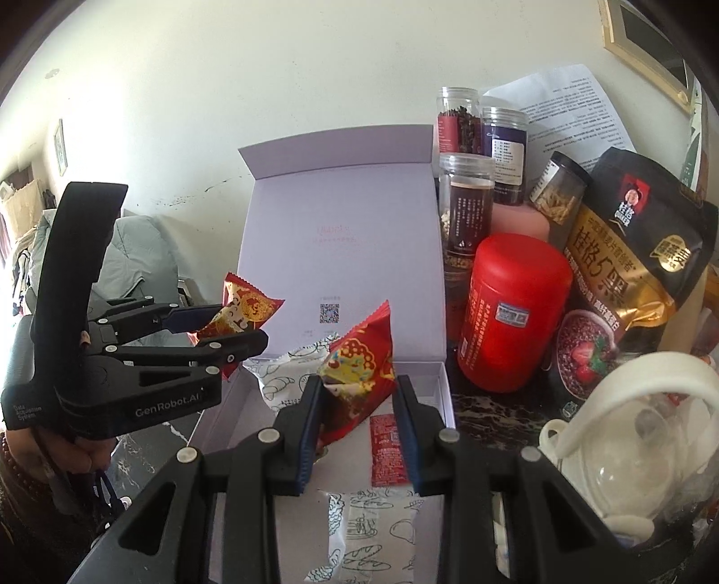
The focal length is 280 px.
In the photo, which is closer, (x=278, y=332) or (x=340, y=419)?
(x=340, y=419)

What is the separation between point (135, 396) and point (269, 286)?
212 mm

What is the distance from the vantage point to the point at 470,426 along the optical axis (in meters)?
0.249

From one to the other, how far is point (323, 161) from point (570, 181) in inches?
11.74

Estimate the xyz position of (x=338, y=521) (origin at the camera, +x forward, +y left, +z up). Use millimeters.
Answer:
(148, 12, -143)

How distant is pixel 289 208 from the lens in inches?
11.78

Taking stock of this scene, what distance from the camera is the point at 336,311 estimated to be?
0.879 ft

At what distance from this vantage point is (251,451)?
0.067 m

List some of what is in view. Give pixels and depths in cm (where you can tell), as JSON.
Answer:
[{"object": "white kettle-shaped toy", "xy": [628, 449]}, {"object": "red canister", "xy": [512, 314], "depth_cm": 21.0}]

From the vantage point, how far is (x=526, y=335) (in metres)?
0.215

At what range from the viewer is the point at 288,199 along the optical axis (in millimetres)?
302

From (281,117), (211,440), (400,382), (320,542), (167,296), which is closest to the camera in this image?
(400,382)

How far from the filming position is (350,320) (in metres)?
0.264

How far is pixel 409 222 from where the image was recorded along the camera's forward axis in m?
0.274

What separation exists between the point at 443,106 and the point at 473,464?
38.0cm

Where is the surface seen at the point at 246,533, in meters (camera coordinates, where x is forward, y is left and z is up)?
(0.040, 0.023, -0.047)

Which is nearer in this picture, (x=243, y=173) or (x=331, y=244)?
(x=331, y=244)

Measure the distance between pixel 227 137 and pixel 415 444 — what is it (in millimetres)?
618
